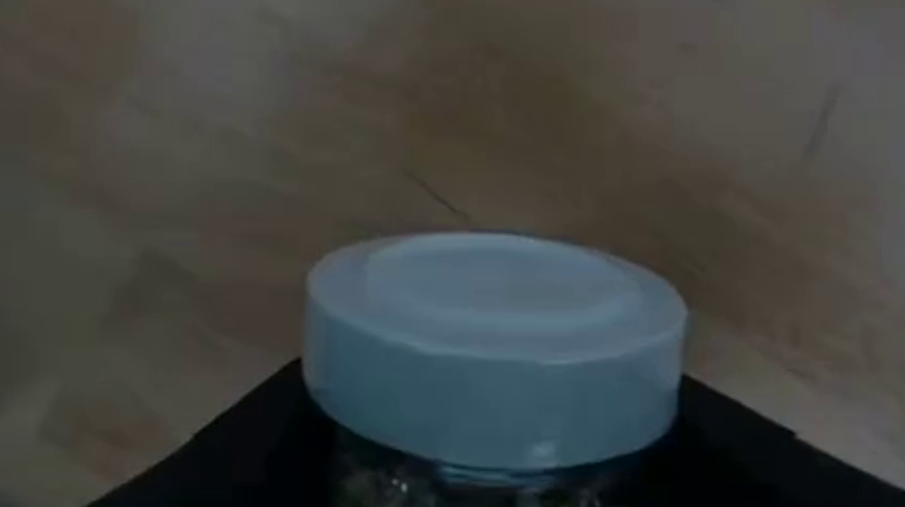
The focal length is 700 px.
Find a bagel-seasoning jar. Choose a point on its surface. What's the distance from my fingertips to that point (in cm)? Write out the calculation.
Where the fingertips would meet: pixel (475, 374), depth ≈ 10.9 cm
Bagel-seasoning jar: pixel (498, 340), depth ≈ 7.2 cm
Ahead = object depth − fingertip depth = 7.2 − 10.9 = -3.7 cm
Right of the fingertips ≈ -0.1 cm
Down from the fingertips ≈ -1.0 cm
Total distance = √(ahead² + right² + down²) = √((-3.7)² + (-0.1)² + (-1.0)²) = 3.8 cm
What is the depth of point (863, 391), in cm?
10.9
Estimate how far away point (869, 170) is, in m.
0.100
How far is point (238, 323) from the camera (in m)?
0.116
